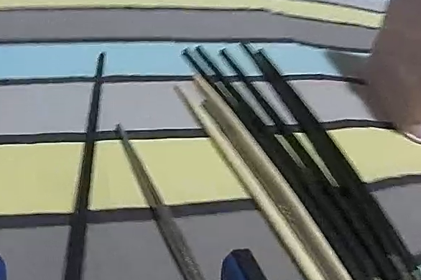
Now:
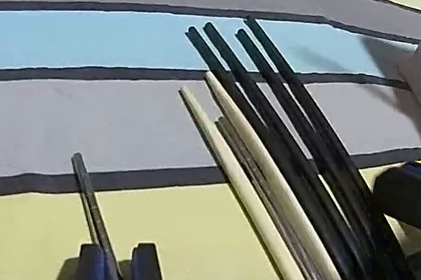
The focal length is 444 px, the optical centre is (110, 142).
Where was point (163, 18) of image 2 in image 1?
[167, 45]
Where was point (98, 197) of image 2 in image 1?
[120, 143]
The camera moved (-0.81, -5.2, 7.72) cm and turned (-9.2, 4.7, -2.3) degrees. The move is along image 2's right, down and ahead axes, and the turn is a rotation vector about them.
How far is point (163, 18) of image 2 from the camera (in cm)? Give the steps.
Same point in image 1: (167, 45)
Lens distortion: small
Without the rotation = (167, 45) rotated by (9.2, -4.7, 2.3) degrees = (138, -30)
Shift in y = -30 - 18 = -48 px
Pixels from centre = -30 - 142 = -172 px
Depth = (focal length · move down - pixels from centre · move ahead) / shift = (444 · (-5.2) - (-172) · 7.72) / (-48) = (-2308.8 - (-1327.84)) / (-48) = -980.96 / (-48) = 20.4 cm
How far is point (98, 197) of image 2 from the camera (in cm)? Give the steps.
Same point in image 1: (120, 143)
Lens distortion: small
Without the rotation = (120, 143) rotated by (9.2, -4.7, 2.3) degrees = (85, 71)
Shift in y = 71 - 197 = -126 px
Pixels from centre = 71 - 142 = -71 px
Depth = (focal length · move down - pixels from centre · move ahead) / shift = (444 · (-5.2) - (-71) · 7.72) / (-126) = (-2308.8 - (-548.12)) / (-126) = -1760.68 / (-126) = 14.0 cm
